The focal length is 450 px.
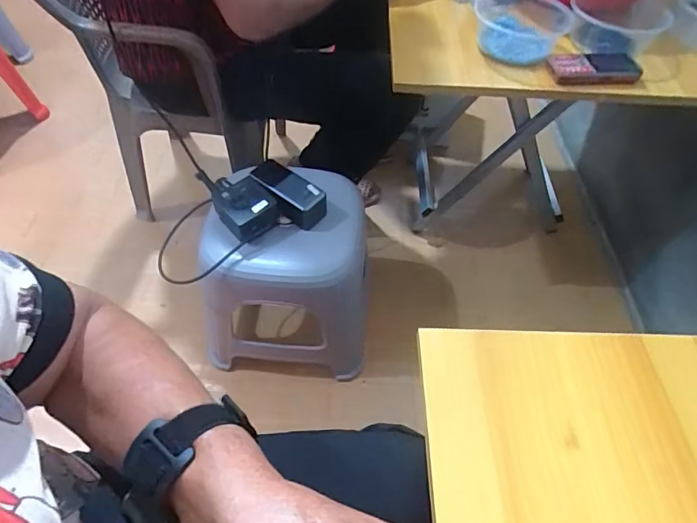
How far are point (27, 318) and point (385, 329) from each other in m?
0.996

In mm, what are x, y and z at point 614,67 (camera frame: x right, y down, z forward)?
(391, -285, 662)

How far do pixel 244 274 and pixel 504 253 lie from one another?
69.3 centimetres

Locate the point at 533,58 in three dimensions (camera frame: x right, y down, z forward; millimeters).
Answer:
(292, -320, 713)

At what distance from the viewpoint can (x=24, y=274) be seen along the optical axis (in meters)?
0.240

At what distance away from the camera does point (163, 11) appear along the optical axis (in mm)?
687

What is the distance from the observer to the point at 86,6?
68.8 centimetres

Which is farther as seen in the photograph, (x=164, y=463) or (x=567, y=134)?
(x=567, y=134)

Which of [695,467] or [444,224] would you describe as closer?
[695,467]

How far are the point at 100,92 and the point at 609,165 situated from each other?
1.385 meters

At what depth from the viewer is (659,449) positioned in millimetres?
334

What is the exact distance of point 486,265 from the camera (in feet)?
3.645

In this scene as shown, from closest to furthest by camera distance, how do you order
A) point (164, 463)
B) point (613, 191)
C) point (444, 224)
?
1. point (164, 463)
2. point (613, 191)
3. point (444, 224)

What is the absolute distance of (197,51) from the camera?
0.724 metres

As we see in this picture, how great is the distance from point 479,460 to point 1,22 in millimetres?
1629

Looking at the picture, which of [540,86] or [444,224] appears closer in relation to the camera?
[540,86]

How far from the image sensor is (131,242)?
3.699 ft

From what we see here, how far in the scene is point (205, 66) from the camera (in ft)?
2.457

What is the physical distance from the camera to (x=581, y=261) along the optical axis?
102.5 cm

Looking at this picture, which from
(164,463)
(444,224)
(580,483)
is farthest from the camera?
(444,224)

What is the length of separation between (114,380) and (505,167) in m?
1.241

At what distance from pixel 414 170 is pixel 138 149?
69.5cm

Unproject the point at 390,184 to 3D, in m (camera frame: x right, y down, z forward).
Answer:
(0.119, -0.216, 1.267)
